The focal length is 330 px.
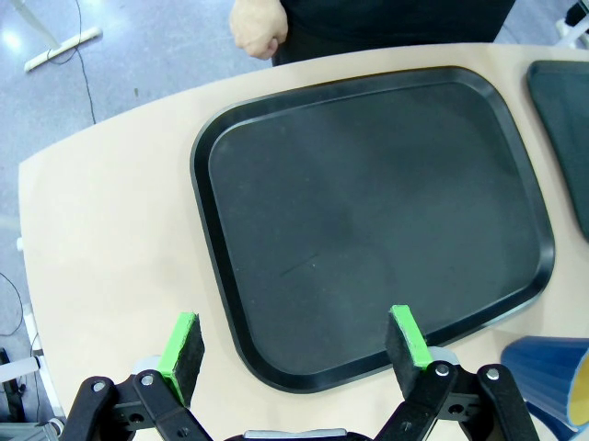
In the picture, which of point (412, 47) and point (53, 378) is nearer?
point (53, 378)

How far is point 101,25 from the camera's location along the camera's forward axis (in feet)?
4.196

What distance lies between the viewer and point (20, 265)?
42.02 inches

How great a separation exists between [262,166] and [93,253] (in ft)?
0.600

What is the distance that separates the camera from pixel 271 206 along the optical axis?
290 mm

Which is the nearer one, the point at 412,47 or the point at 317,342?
the point at 317,342

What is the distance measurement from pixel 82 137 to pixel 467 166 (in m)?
0.402

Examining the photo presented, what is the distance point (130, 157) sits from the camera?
0.294m

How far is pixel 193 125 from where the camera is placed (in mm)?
302

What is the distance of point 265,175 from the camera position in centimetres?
29.4

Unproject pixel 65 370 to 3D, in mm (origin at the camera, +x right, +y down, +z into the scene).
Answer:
(-231, 147, 259)

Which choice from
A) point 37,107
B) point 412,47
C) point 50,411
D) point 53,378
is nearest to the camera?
point 53,378

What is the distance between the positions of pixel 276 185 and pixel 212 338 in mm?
147

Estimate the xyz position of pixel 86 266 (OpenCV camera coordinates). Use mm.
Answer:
(-199, 40, 277)

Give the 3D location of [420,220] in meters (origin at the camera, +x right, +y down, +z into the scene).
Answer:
(0.117, -0.004, 0.294)

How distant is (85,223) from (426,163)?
339 mm

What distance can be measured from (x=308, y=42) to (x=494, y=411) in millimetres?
506

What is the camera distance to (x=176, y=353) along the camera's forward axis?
0.356 feet

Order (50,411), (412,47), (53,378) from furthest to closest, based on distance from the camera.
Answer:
(50,411)
(412,47)
(53,378)

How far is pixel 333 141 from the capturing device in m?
0.302

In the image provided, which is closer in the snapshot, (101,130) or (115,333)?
(115,333)

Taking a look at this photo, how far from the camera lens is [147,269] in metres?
0.279

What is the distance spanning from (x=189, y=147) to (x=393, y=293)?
231 mm
